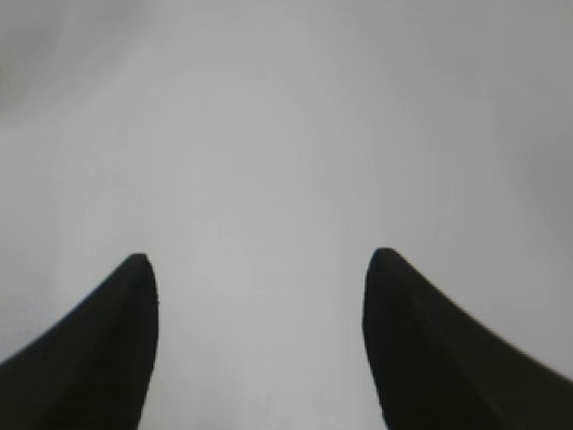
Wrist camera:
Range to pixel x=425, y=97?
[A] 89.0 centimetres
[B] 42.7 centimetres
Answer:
B
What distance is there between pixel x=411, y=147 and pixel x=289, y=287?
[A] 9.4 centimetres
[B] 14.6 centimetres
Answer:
B
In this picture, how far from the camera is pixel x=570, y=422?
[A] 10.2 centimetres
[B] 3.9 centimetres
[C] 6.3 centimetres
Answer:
C
